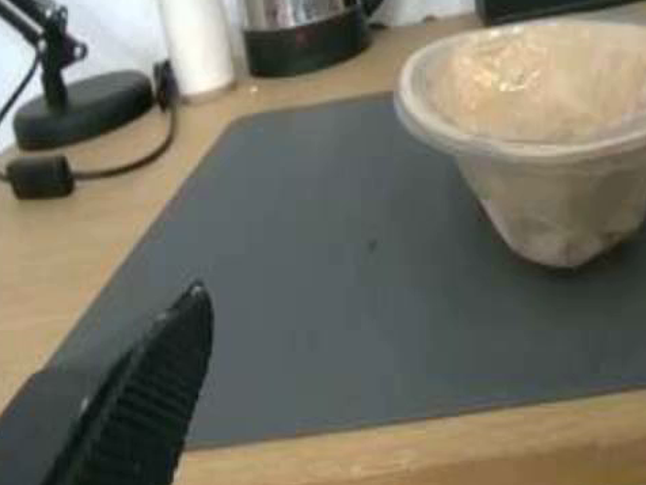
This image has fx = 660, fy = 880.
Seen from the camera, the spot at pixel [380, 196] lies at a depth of 43.1 cm.
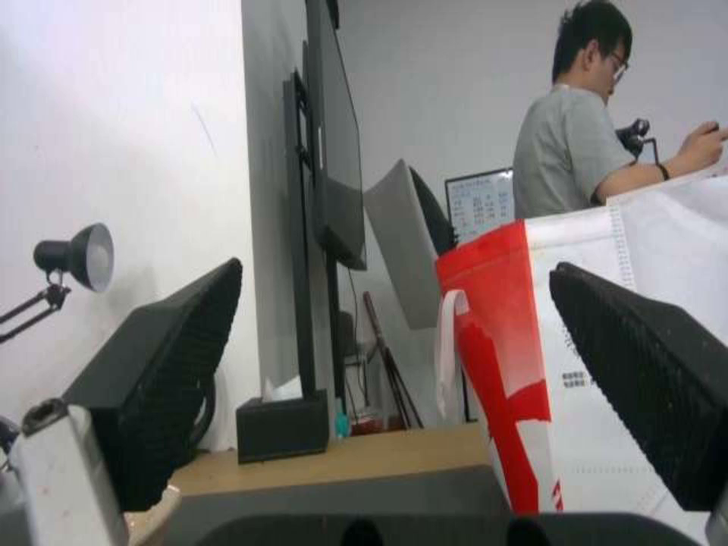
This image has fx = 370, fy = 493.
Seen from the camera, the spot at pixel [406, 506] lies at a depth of 55.0 cm.
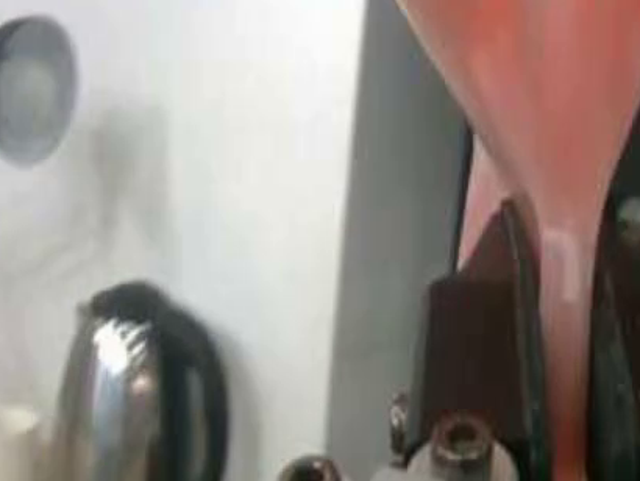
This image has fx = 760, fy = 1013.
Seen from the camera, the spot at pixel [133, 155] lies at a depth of 106.2 cm.
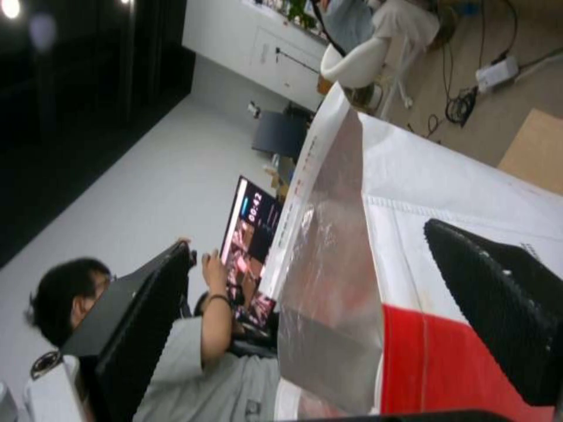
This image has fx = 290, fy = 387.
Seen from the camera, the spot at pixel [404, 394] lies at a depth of 15.4 cm.
